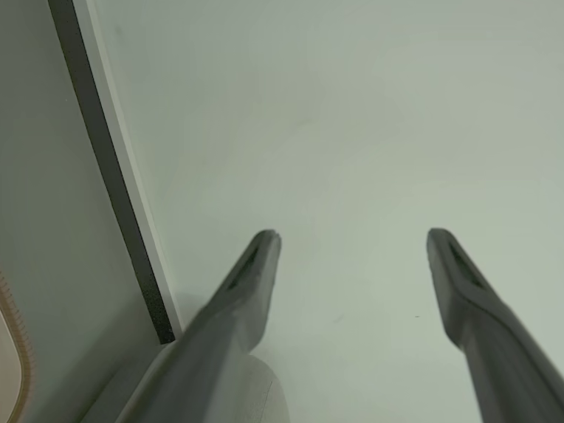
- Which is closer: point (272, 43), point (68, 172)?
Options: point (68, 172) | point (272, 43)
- point (272, 43)
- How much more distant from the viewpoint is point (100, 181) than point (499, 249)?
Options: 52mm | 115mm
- 115mm
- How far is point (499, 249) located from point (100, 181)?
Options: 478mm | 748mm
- 748mm
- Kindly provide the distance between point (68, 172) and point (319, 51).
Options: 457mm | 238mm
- 457mm
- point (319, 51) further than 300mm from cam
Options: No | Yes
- Yes
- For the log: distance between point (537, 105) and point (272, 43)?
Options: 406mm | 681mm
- 406mm
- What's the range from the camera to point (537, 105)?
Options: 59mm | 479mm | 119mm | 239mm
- 479mm
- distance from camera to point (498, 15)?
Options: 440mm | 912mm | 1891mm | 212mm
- 440mm
